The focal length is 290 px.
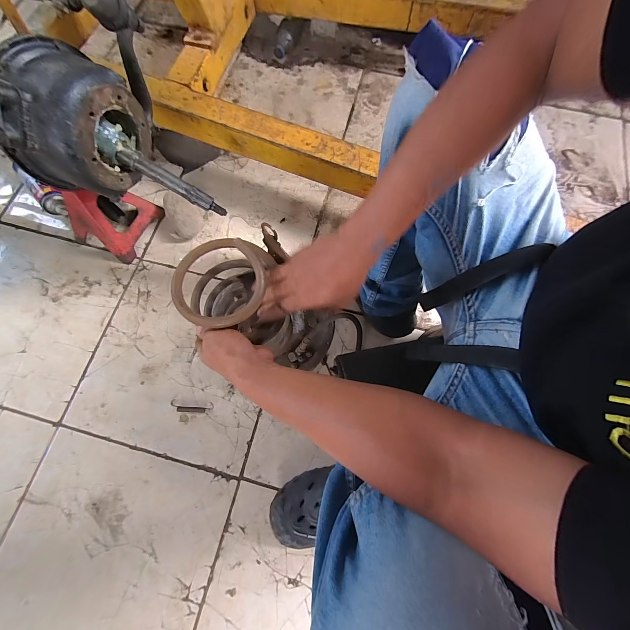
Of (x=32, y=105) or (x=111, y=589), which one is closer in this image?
(x=32, y=105)

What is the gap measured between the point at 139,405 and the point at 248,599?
426 millimetres

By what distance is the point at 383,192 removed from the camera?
29.4 cm

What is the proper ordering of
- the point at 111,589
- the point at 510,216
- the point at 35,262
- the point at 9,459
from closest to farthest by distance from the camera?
the point at 510,216 < the point at 111,589 < the point at 9,459 < the point at 35,262

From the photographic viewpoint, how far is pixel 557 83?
22.3cm

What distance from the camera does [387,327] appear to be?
0.652 m

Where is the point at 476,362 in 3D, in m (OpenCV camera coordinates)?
(0.182, 0.053, 0.324)

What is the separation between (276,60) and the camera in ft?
2.976

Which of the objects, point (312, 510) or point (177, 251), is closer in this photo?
point (312, 510)

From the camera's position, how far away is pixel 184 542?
54.8cm

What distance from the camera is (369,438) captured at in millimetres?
230

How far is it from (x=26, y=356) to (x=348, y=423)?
78.1cm

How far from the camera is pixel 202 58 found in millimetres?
687

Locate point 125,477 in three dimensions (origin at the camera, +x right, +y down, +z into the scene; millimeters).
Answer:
(-381, 327, 576)

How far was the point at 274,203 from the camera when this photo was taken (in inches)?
30.66

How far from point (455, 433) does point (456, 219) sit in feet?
0.835

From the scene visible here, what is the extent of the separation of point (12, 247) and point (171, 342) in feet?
1.586

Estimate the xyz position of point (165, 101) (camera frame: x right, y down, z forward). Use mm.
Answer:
(-339, -484, 647)

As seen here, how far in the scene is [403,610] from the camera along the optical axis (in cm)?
15.5

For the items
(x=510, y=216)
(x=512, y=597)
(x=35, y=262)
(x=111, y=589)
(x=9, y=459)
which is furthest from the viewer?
(x=35, y=262)

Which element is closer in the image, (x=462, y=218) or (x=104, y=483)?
(x=462, y=218)

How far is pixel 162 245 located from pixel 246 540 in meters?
0.692

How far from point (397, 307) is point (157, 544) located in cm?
65.1
